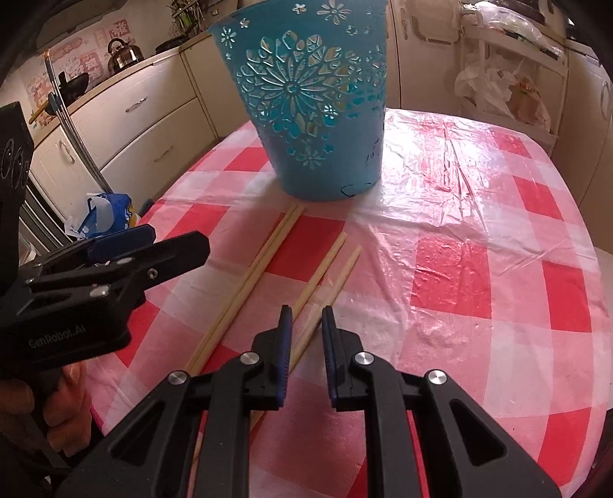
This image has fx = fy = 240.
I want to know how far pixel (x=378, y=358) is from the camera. 3.0 in
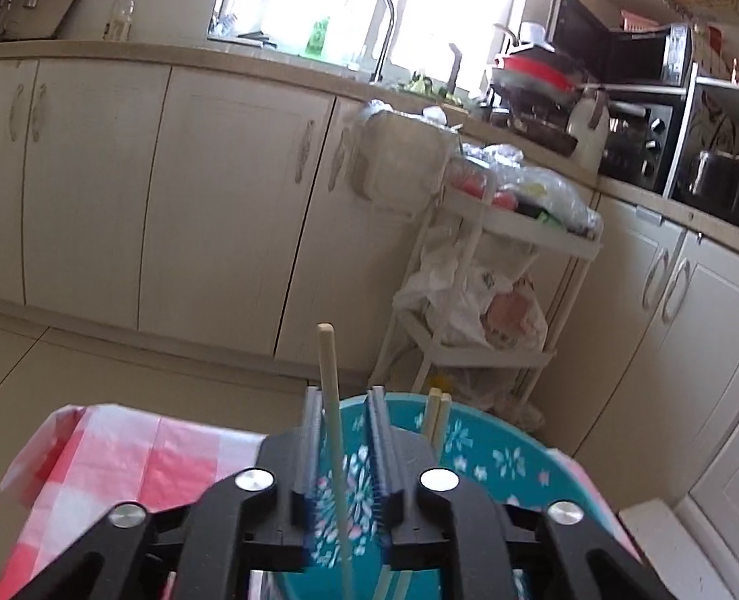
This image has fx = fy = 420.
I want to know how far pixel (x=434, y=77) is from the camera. 52.7 in
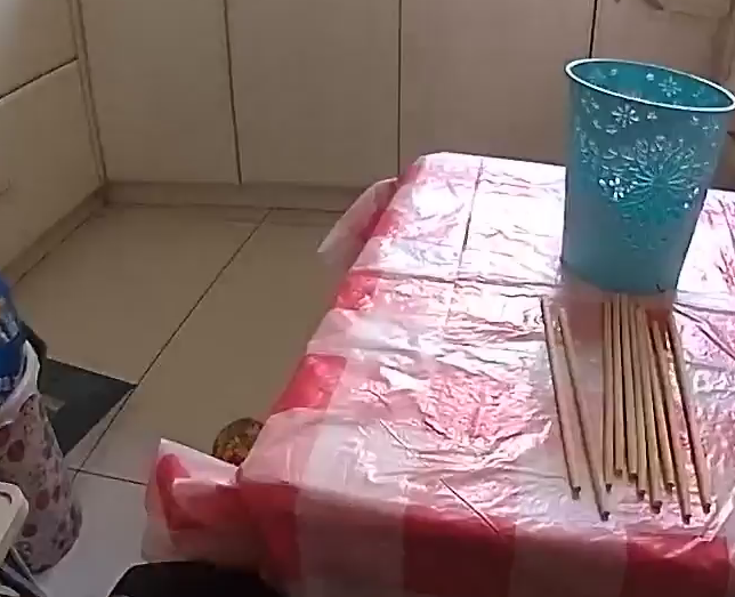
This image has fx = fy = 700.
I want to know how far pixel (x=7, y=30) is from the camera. 49.0 in
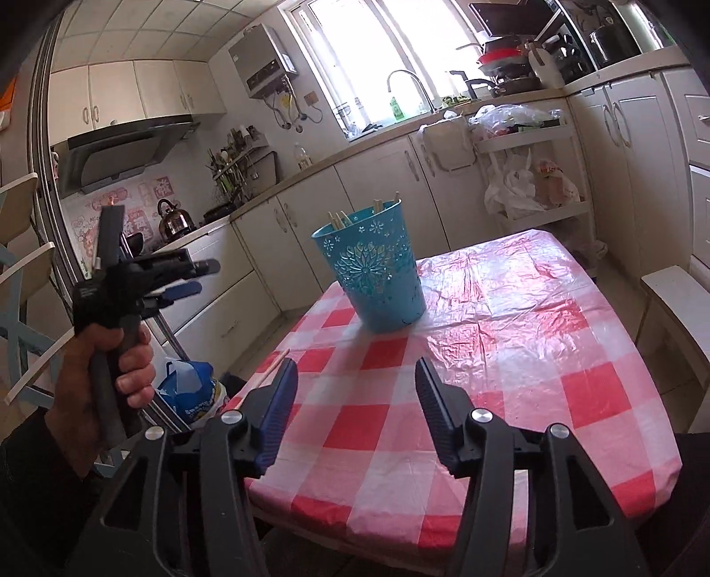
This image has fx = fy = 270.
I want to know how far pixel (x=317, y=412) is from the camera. 11.1 in
